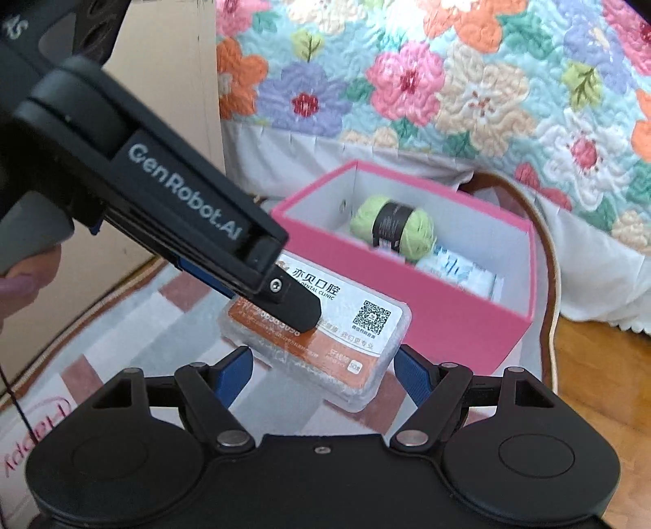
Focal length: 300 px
<question>How far off is the point at (140,318) from whoever took this picture in millimetres? A rough figure will do. Reply in plain English.</question>
<answer>340 mm from the camera.</answer>
<question>How far off is the point at (226,423) from whoever took this picture in millimetres? A rough figure will do. Reply in plain English.</question>
<answer>61 mm from the camera.</answer>
<question>How far off is the point at (373,185) from whoever took this picture in millimetres? A rough figure will do. Reply in plain English.</question>
<answer>453 mm from the camera.</answer>
<question>How far off is the point at (551,272) from whoever took this picture in millimetres? A rough figure will do. Reply in plain English.</question>
<answer>358 mm from the camera.</answer>
<question>How far off is the point at (463,180) from whoever took this picture in millimetres? A rough figure will do. Reply in plain English.</question>
<answer>458 mm from the camera.</answer>
